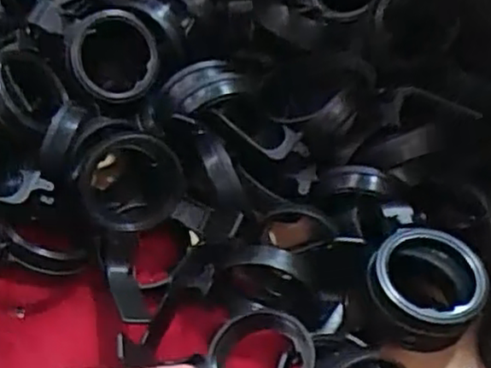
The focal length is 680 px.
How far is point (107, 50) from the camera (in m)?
0.514
